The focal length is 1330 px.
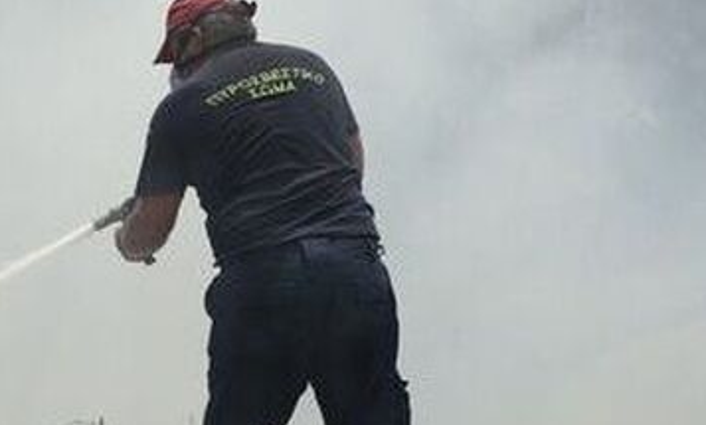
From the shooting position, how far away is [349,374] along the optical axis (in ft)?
10.4

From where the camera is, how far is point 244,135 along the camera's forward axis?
331 centimetres

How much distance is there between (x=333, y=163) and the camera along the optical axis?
11.1ft

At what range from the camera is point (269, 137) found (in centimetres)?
331

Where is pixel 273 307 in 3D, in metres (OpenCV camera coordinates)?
(-0.19, 0.22, 3.13)

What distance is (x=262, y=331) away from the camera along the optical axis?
10.3ft

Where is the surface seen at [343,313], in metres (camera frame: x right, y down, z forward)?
(-0.03, 0.24, 3.14)

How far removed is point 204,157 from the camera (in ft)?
10.9

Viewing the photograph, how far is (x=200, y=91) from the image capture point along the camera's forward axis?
3329 millimetres

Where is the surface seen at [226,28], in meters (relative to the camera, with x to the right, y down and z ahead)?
(-0.34, -0.49, 3.52)

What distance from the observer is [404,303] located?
12880 mm

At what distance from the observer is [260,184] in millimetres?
3297
